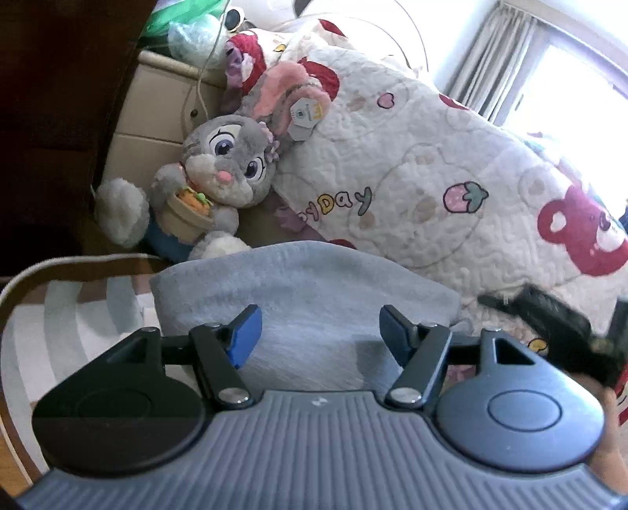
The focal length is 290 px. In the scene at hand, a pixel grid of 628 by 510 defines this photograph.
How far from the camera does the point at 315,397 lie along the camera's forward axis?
0.063 meters

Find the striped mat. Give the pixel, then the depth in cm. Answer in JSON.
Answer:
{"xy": [79, 314], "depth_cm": 28.3}

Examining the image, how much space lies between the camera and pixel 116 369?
0.062 meters

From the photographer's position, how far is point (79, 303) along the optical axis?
292 millimetres

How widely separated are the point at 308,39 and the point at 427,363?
1.004 meters

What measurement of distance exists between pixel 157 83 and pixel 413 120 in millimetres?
532

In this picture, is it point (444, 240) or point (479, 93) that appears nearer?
point (444, 240)

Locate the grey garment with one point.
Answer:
[306,286]

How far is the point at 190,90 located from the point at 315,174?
32.0cm

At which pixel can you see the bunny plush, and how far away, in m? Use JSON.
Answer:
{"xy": [220, 165], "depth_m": 0.529}

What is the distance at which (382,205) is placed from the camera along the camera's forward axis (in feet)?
1.843

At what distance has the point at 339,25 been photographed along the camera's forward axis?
854 mm

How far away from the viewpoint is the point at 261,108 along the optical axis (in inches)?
22.10

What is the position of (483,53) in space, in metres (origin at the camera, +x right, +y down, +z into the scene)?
(1.359, -1.660, 1.735)

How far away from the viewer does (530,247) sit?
45.1cm

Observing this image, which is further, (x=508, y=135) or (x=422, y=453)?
(x=508, y=135)

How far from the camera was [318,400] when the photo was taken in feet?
0.202

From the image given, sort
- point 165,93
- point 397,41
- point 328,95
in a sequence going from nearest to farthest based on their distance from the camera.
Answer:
point 165,93
point 328,95
point 397,41

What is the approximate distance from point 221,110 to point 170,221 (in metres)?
0.259

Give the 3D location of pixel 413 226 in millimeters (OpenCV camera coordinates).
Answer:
(178, -49, 537)
